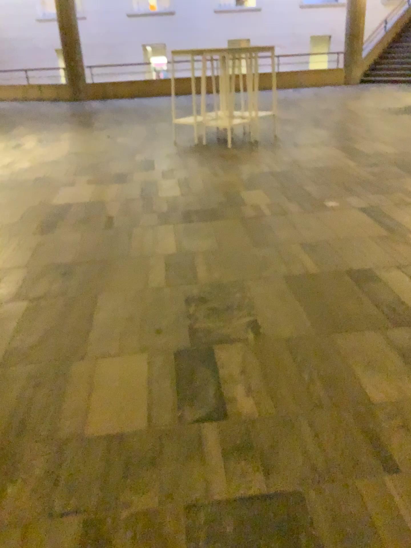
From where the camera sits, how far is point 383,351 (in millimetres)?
1912

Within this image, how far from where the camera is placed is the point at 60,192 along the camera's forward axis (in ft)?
14.5

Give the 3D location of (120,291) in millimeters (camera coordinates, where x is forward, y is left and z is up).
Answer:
(2518, 464, -127)

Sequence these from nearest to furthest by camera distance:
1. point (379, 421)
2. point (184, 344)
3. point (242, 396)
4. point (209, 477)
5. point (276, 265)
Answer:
point (209, 477) → point (379, 421) → point (242, 396) → point (184, 344) → point (276, 265)

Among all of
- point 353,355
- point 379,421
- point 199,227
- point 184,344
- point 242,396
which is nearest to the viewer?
point 379,421

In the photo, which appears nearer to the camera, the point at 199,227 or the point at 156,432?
the point at 156,432

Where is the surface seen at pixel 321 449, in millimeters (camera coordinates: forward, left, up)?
(1462, -371, -577)

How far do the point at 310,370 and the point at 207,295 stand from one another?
77 cm

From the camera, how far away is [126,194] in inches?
167

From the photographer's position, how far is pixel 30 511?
4.30ft

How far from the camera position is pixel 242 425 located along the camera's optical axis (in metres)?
1.57

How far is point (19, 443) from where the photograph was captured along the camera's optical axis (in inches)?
61.1

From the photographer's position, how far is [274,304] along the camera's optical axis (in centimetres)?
231

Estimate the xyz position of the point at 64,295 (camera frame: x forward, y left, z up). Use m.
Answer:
(2.51, 0.77, -0.15)

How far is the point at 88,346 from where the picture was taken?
6.74ft

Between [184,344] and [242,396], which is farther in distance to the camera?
[184,344]

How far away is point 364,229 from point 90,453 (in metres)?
2.40

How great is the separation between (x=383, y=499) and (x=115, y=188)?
371 centimetres

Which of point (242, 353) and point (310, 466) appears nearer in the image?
point (310, 466)

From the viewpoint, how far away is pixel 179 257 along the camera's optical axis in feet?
9.50

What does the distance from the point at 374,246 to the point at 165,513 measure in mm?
2164

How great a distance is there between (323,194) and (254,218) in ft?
2.71

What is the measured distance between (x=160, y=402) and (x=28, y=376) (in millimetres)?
591
